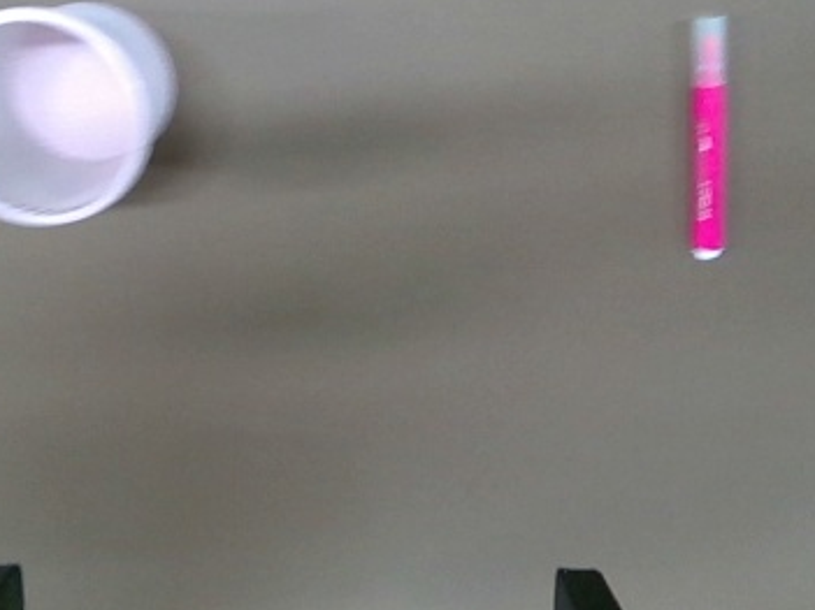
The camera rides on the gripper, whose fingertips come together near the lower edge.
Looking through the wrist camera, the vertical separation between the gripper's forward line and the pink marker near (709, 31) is 0.15 metres up.
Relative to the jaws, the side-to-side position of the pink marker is 0.20 metres right.
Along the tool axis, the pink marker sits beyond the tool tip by 0.31 metres.
